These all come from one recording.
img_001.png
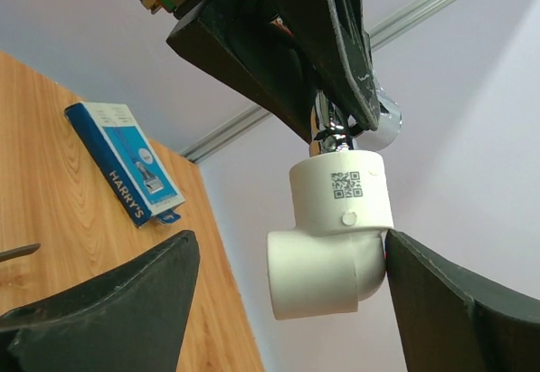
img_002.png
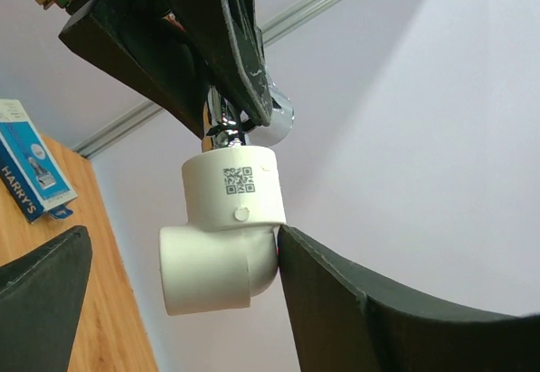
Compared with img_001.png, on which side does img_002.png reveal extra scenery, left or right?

right

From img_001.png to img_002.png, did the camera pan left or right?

right

